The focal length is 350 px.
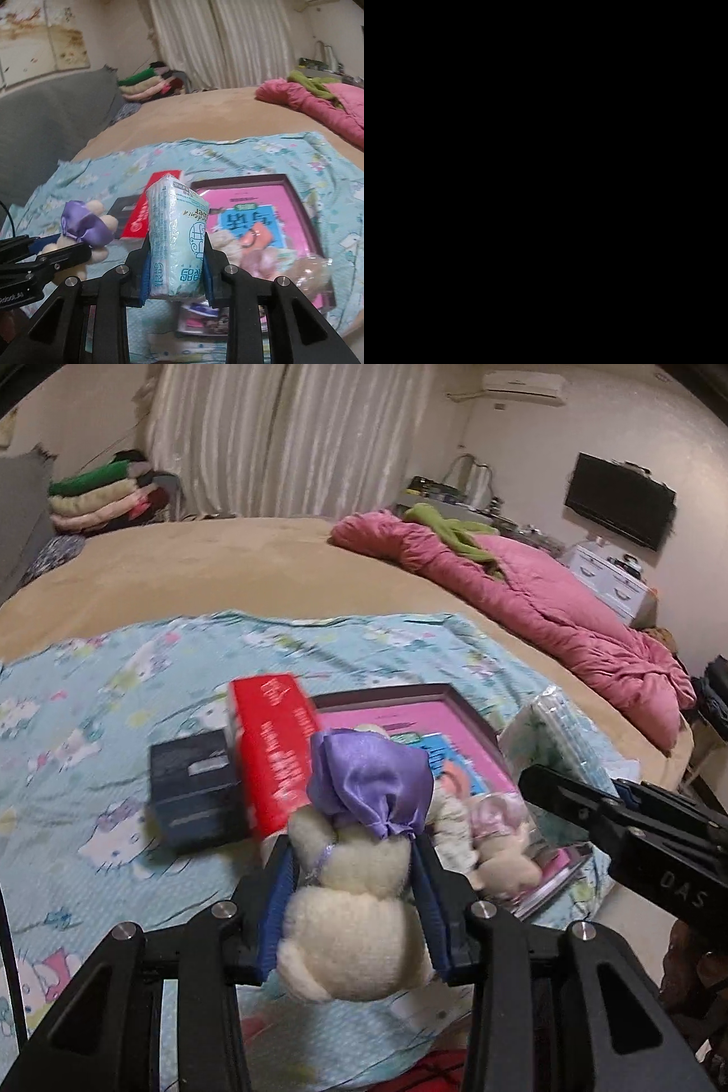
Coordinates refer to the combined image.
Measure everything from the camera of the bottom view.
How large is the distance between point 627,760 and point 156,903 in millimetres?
738

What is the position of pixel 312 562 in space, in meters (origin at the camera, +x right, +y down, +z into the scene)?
(-0.147, -0.491, 0.926)

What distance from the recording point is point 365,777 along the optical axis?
10.5 cm

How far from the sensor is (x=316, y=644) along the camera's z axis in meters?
0.543

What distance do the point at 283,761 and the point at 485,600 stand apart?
0.830 m

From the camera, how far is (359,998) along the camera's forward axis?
76 mm

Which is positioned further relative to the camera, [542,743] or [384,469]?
[384,469]

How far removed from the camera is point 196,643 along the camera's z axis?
0.496 meters

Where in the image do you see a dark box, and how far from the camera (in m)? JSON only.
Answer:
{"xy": [191, 795], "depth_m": 0.231}

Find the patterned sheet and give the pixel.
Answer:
(51, 768)

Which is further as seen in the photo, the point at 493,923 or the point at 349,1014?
the point at 349,1014

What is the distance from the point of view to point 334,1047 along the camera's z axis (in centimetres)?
16.1

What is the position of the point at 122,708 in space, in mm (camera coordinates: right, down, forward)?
(-307, -30, 362)

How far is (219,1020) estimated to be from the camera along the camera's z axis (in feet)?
0.131

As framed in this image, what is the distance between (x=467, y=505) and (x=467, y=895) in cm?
345.8

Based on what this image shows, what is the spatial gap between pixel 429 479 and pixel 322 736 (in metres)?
3.678

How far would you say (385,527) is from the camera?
103.3cm

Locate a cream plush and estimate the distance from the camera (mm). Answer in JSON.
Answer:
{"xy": [354, 919], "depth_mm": 85}

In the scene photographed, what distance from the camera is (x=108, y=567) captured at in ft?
2.376

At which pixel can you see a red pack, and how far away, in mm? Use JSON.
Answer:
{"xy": [276, 768], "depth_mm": 238}

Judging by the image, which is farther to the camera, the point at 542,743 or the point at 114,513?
the point at 114,513
